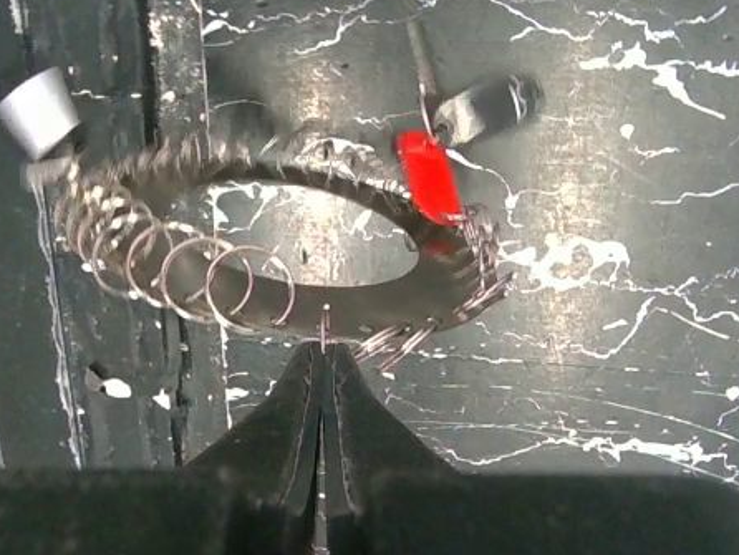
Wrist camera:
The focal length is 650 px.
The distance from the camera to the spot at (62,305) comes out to 36.3 cm.
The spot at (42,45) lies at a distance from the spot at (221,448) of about 31.3 cm.
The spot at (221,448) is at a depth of 8.5 cm.
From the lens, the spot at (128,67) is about 32.1 cm away.
